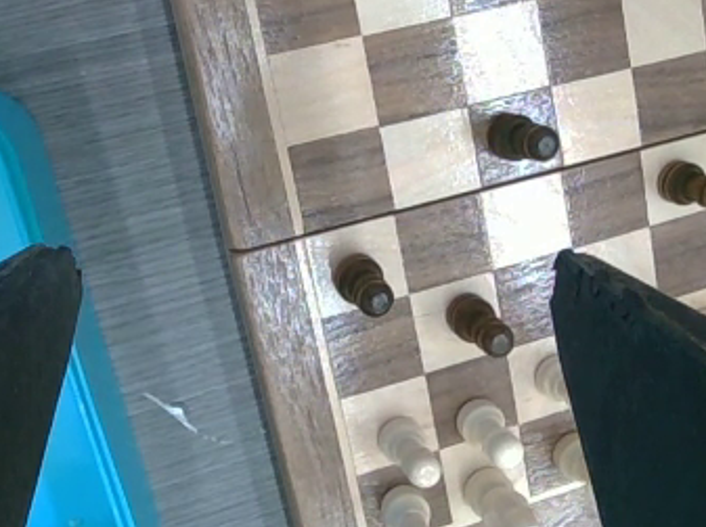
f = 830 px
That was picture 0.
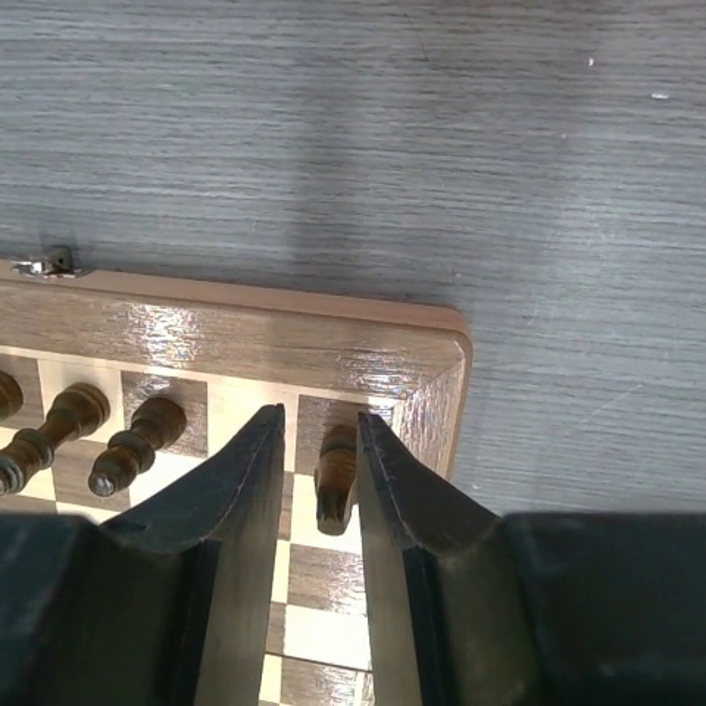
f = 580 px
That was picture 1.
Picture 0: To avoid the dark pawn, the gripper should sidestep left.
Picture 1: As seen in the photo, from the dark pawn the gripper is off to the right.
